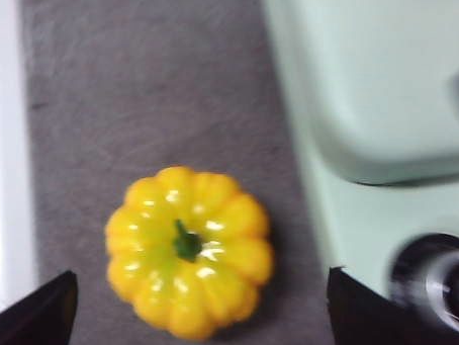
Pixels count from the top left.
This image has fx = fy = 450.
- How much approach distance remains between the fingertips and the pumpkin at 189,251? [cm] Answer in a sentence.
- The approach depth from the fingertips to the pumpkin at 189,251 is about 7.1 cm.
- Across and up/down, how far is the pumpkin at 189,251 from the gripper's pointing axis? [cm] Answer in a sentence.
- To center the pumpkin at 189,251 on the tool axis, the gripper moves 0.6 cm left and 3.1 cm down.
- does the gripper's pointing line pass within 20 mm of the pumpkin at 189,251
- no
